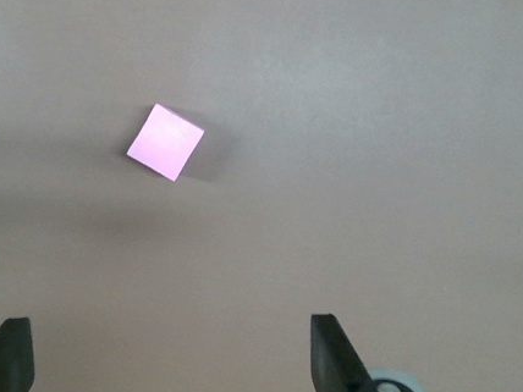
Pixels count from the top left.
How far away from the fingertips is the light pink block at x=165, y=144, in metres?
0.342 meters

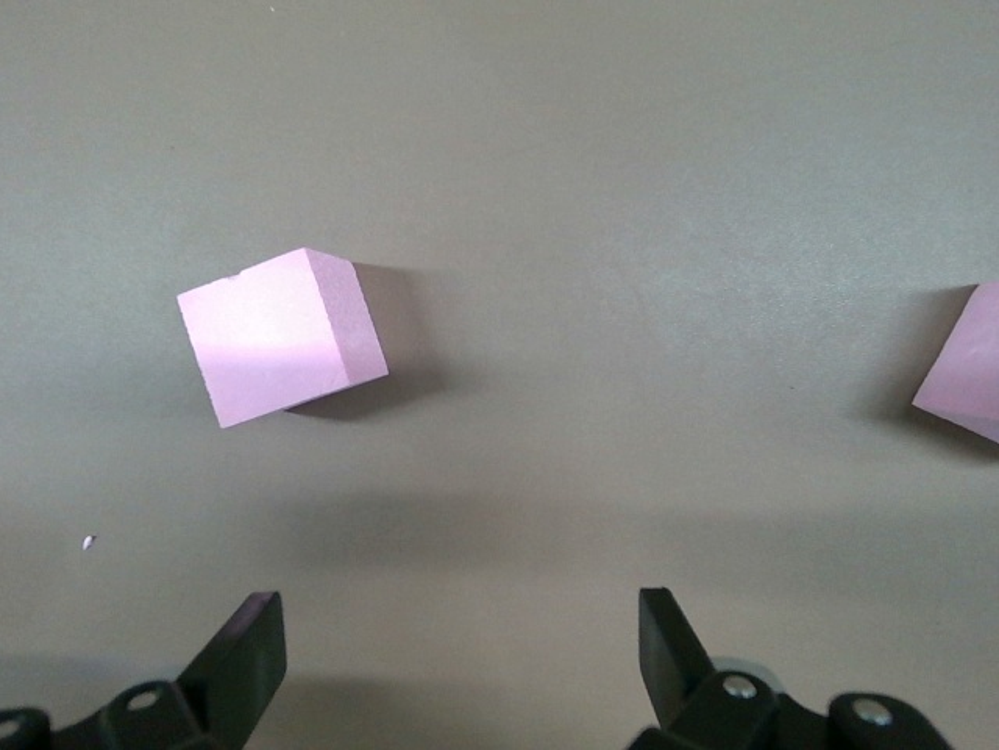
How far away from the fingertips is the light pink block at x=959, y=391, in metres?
0.229 meters

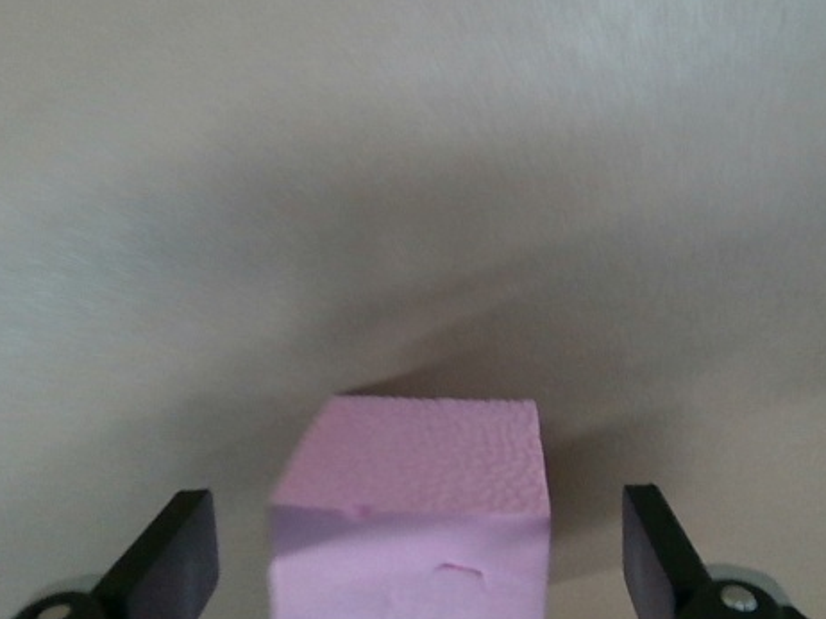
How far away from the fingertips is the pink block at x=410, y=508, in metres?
0.027 meters

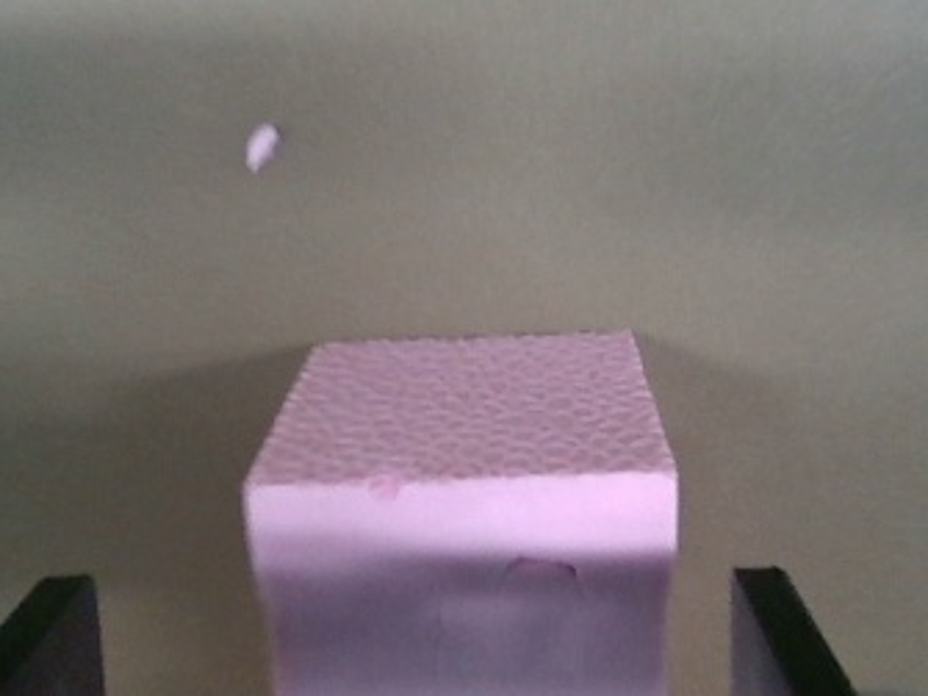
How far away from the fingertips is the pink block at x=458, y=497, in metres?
0.034 meters

